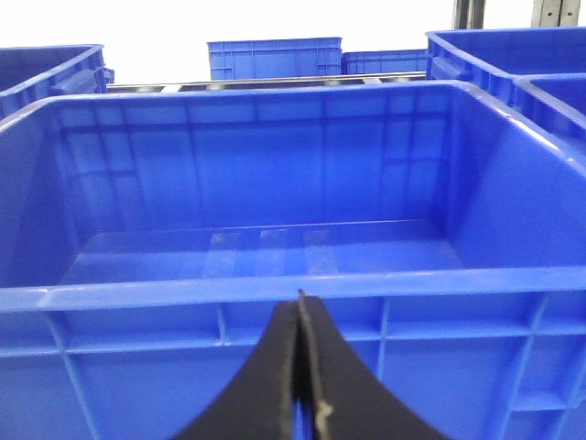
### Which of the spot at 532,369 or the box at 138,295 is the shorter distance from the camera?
box at 138,295

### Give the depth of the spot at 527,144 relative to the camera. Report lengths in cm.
31.2

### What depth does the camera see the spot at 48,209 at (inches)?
16.5

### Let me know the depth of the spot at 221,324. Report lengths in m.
0.175

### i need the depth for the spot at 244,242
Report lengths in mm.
477

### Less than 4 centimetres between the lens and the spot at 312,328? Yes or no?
no

